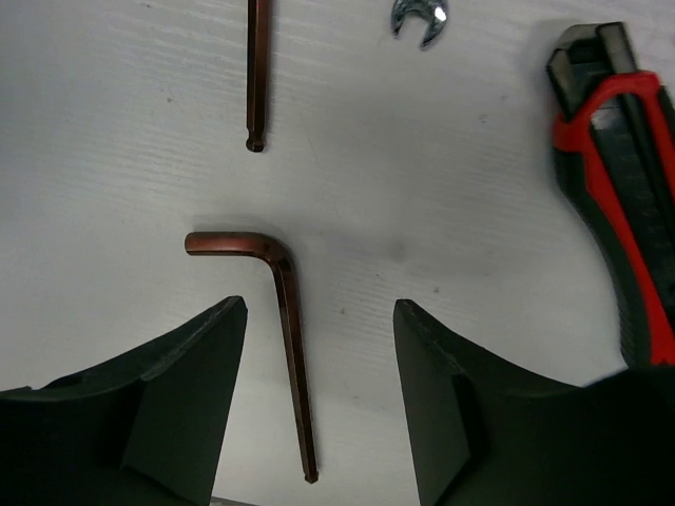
Q: Which side of the red-and-black utility knife at pixel (623, 190) is its far side from the gripper, right or left, as the camera sees it?
A: right
Q: Which would a vertical shutter slit moving right-to-left across the frame expose first, the dark L-shaped hex key at pixel (287, 317) or the red-and-black utility knife at pixel (623, 190)?
A: the red-and-black utility knife
